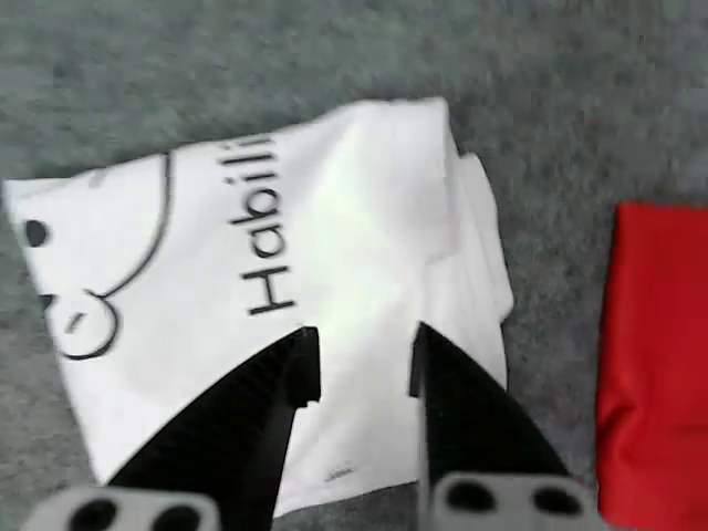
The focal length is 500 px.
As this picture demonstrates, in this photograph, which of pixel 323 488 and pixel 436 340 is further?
pixel 323 488

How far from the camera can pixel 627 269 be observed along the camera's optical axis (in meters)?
0.21

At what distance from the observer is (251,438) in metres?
0.09

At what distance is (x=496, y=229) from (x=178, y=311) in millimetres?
137

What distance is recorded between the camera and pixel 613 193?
8.50 inches

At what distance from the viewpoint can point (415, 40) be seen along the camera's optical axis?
0.20 m

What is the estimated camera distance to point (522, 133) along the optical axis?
20.7 cm

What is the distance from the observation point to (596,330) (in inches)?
8.92

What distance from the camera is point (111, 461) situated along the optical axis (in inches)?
8.50

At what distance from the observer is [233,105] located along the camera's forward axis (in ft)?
0.63

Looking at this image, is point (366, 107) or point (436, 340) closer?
point (436, 340)

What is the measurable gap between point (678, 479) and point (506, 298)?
0.393 feet

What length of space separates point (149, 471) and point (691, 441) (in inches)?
9.60

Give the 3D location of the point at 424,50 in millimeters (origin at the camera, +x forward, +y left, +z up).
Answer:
(196, -33, 82)

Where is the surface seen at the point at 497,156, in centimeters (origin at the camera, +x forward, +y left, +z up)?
(20.8, -6.5, 4.3)

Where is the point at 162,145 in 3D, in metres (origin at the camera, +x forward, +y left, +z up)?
(0.194, 0.068, 0.044)

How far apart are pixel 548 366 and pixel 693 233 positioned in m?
0.08

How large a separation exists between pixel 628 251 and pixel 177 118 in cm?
18.9

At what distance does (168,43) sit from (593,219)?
186 millimetres

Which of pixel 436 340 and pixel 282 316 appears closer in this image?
pixel 436 340

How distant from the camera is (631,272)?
21.0 cm
